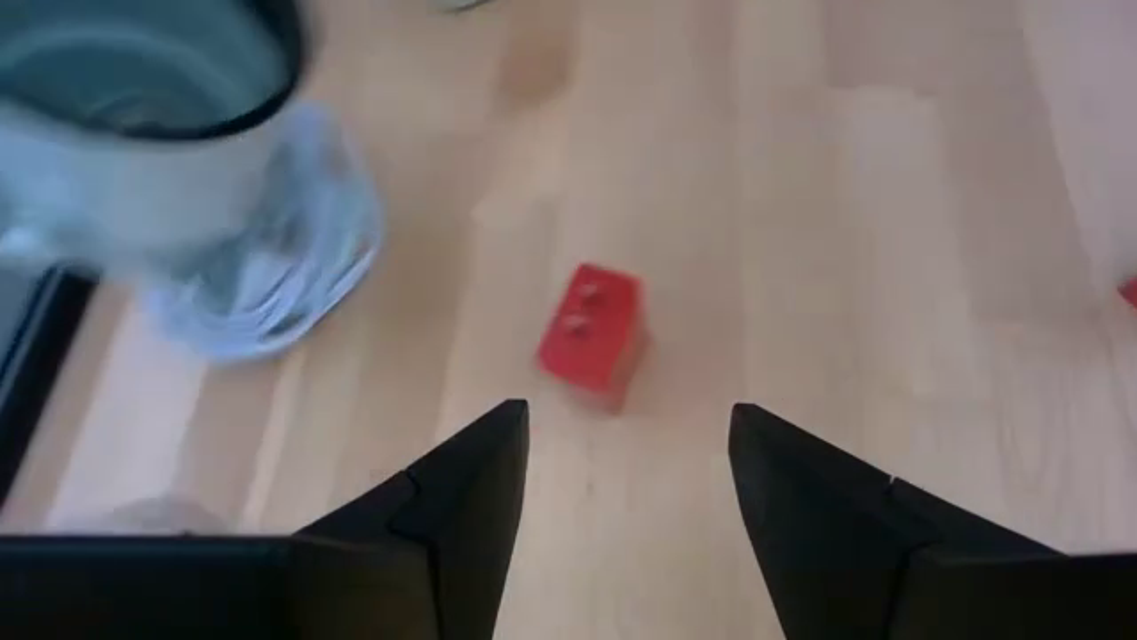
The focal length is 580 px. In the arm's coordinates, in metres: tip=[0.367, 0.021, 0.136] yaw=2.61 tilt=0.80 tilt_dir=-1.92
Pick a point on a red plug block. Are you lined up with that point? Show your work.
Red plug block: pixel (594, 344)
Going straight down, the gripper lands at: (664, 517)
Offset right in the image ≈ -0.019 m
Offset up in the image ≈ 0.055 m
Image right, in the arm's axes = (cos(yaw), sin(yaw)) = (cos(2.61), sin(2.61)) = (-0.862, 0.507)
Image up, in the arm's axes = (-sin(yaw), cos(yaw)) = (-0.507, -0.862)
Move = offset right · image right + offset up · image up = -0.019 · (-0.862, 0.507) + 0.055 · (-0.507, -0.862) = (-0.012, -0.057) m
New position = tip + move = (0.367, 0.021) + (-0.012, -0.057) = (0.355, -0.036) m
Distance to move = √((-0.012)² + (-0.057)²) = 0.058 m
Lined up (within 0.02 m)? 0.058 ≥ 0.02, so no
